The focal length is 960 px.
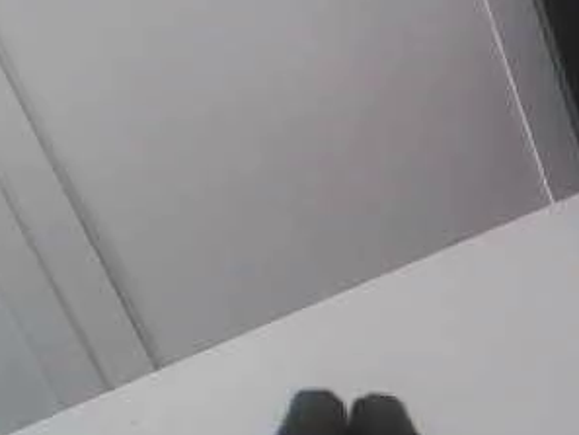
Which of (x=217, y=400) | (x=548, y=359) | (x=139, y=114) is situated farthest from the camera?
(x=139, y=114)

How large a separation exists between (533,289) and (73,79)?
50.7 centimetres

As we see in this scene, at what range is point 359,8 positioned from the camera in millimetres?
909

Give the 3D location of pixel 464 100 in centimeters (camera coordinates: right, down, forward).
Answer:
(17.6, -11.8, 95.5)

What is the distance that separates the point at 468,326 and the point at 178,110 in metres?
0.45

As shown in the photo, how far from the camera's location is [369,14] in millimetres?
912

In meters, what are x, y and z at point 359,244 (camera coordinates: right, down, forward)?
(0.073, 0.028, 0.992)

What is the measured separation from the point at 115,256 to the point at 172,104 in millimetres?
163

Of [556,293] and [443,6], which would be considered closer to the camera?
[556,293]

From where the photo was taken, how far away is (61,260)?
0.95 meters

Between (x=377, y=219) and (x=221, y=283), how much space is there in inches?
6.78

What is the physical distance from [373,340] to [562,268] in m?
0.12

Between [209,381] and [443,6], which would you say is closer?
[209,381]

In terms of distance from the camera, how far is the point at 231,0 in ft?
2.91

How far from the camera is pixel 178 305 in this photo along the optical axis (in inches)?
38.66

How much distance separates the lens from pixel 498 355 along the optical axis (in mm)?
511

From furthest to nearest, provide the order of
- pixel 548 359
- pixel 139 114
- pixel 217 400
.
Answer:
pixel 139 114
pixel 217 400
pixel 548 359

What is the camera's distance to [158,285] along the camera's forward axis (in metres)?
0.97

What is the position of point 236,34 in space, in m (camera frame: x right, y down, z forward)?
(-0.049, -0.171, 0.900)

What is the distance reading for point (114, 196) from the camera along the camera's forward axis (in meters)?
0.93

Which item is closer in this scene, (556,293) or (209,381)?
(556,293)

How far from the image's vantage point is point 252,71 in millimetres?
914

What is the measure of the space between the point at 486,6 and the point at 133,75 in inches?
13.56
